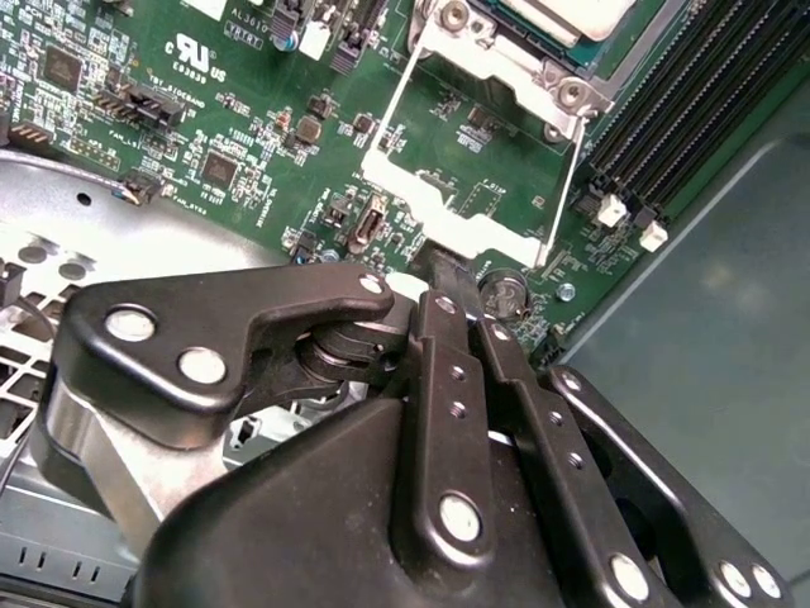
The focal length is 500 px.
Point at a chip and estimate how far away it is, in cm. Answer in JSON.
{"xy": [60, 69], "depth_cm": 16.8}
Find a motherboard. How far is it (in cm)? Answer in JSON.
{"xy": [570, 126], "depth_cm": 16.9}
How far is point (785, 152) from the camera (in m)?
0.167
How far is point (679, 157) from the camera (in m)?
0.183
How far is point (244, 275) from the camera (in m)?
0.094
